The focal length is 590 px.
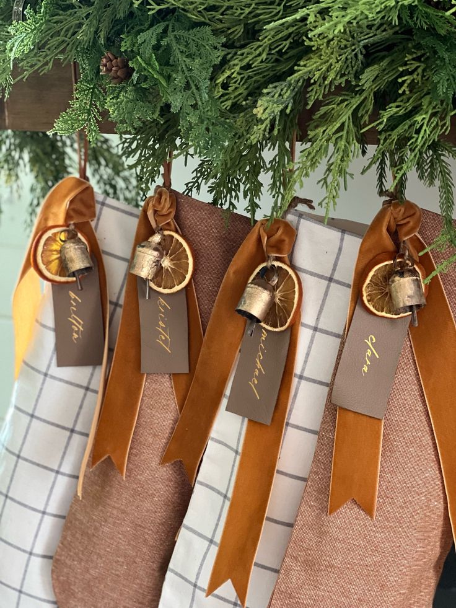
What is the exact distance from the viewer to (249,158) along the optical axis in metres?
0.59

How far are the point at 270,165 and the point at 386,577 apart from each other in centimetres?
42

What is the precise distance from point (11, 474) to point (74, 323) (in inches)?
9.1

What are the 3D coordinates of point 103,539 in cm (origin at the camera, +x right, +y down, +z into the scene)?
(-15, 29, 72)

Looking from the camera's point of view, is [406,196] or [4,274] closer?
[406,196]

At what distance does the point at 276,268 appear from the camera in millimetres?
619

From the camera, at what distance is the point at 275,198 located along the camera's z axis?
586 millimetres

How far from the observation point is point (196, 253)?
27.3 inches

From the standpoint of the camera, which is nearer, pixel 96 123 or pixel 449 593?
pixel 96 123

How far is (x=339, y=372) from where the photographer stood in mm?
575

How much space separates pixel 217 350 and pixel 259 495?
16 cm

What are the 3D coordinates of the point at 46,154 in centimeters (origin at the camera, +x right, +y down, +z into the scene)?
(-34, -28, 111)

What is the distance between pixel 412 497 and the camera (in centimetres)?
56

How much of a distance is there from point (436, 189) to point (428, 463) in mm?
419

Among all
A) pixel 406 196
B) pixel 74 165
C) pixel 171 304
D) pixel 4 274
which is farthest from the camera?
pixel 4 274

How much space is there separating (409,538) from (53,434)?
0.46 m

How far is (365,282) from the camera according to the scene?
1.86 ft

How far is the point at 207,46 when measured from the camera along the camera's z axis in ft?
1.73

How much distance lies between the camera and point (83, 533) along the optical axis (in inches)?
29.0

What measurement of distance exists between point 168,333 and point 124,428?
0.13 m

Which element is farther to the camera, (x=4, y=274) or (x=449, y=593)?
(x=4, y=274)

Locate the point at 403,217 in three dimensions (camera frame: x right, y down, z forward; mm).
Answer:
(169, -83, 568)

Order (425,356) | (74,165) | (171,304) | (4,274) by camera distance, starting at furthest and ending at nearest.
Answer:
(4,274) → (74,165) → (171,304) → (425,356)
